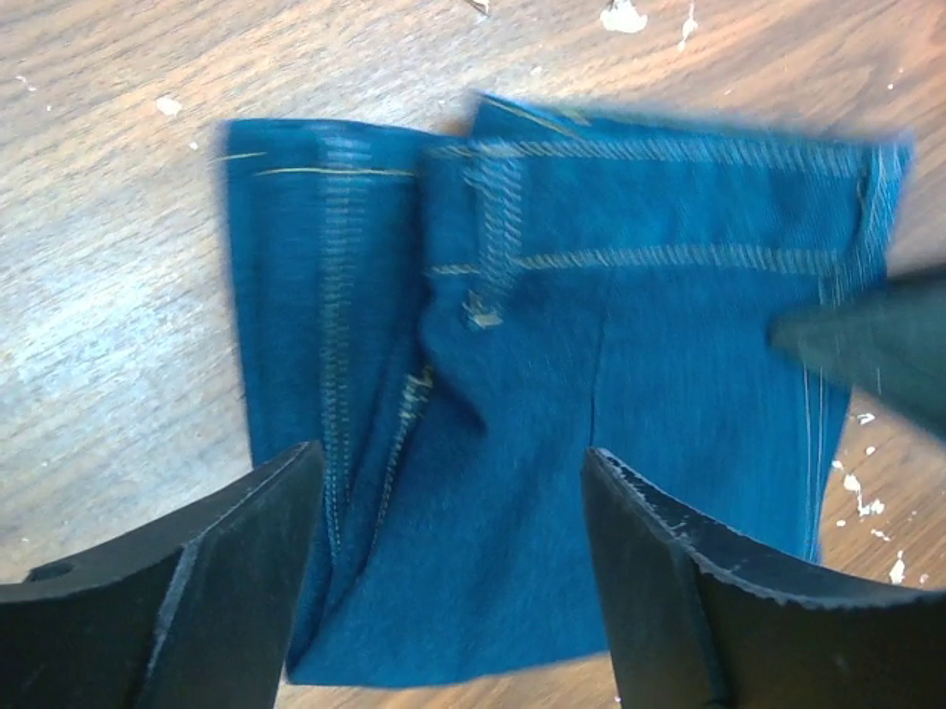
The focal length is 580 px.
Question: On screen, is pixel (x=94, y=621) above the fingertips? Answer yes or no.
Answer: No.

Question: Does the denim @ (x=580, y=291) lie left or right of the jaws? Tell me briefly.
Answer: I'd say right.

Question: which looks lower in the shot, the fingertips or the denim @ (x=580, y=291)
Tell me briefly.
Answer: The fingertips are lower in the shot.

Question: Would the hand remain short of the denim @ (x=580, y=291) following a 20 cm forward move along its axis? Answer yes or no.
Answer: no

